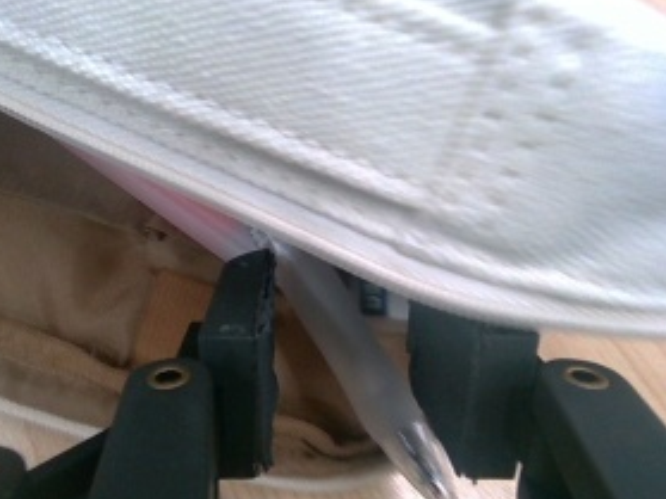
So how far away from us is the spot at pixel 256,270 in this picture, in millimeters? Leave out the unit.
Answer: 90
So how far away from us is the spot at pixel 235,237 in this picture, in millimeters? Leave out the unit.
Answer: 98
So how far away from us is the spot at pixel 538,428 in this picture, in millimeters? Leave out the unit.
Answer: 72
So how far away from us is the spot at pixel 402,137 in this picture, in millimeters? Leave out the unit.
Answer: 66
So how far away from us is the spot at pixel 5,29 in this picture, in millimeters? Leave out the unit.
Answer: 70
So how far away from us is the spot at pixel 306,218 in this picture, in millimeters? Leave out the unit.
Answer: 69
